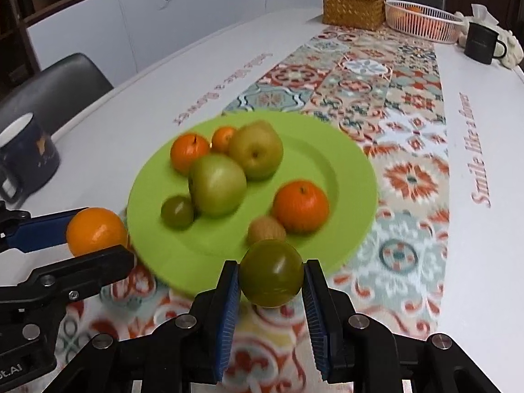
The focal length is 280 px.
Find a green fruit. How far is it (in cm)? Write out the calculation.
Location: (270, 268)
Edges: (238, 273), (303, 273)
Span in the image = 303 - 238 = 65 px
True span ≈ 2.6 cm
Depth = focal length × true span / span in the image = 280 × 2.6 / 65 = 11.2 cm
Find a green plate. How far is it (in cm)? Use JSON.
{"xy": [187, 258], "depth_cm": 19.7}
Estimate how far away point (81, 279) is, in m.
0.096
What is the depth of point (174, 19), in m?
1.071
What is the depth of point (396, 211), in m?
0.231
